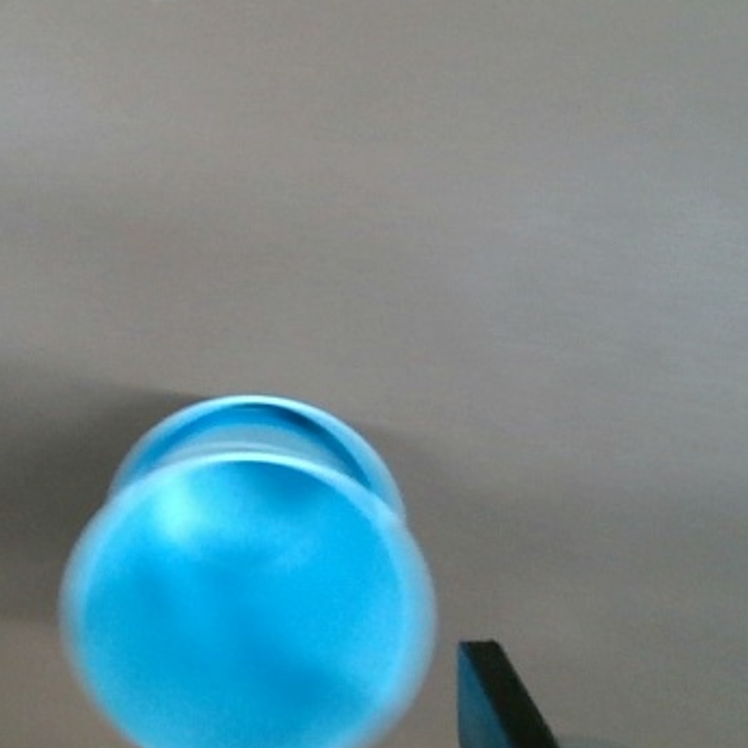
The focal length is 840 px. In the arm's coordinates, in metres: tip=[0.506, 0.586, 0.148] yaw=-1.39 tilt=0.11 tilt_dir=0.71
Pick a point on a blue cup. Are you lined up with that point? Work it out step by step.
Blue cup: at (251, 608)
Going straight down, the gripper lands at: (259, 518)
Error right in the picture ≈ -0.002 m
Error up in the picture ≈ -0.028 m
Picture right, in the arm's axes = (cos(yaw), sin(yaw)) = (cos(-1.39), sin(-1.39)) = (0.180, -0.984)
Picture up, in the arm's axes = (-sin(yaw), cos(yaw)) = (0.984, 0.180)
Move = error right × picture right + error up × picture up = -0.002 × (0.180, -0.984) + (-0.028) × (0.984, 0.180) = (-0.028, -0.003) m
Goal = tip + move = (0.506, 0.586) + (-0.028, -0.003) = (0.478, 0.583) m
Distance to move = √((-0.028)² + (-0.003)²) = 0.028 m
Lined up (within 0.02 m)? 0.028 ≥ 0.02, so no
